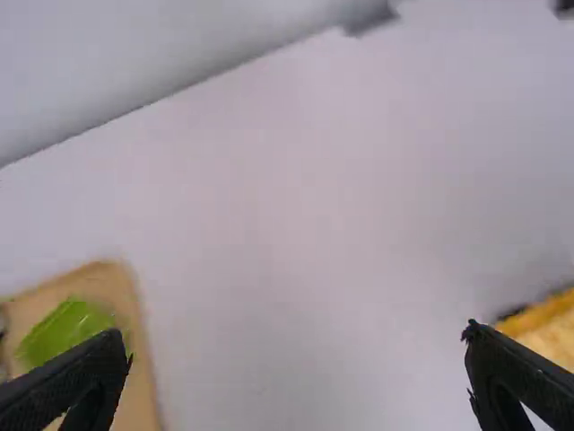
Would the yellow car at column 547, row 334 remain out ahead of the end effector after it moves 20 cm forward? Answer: No.
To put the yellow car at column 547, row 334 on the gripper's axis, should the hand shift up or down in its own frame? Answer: Down.
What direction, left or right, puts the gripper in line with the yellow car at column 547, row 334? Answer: Right.
